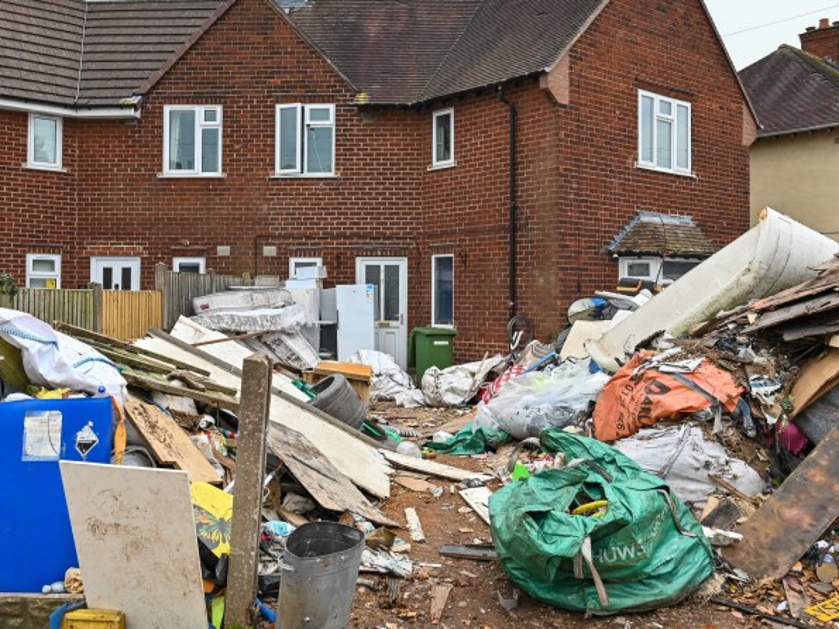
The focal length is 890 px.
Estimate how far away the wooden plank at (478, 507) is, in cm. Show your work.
Opposite edges: (459, 489), (490, 523)
Real size ≈ 35.6 cm
Apparent size = √((490 − 459)² + (523 − 489)²) = 46 px
Depth = focal length × real size ÷ apparent size = 890 × 35.6 ÷ 46 = 688.8 cm
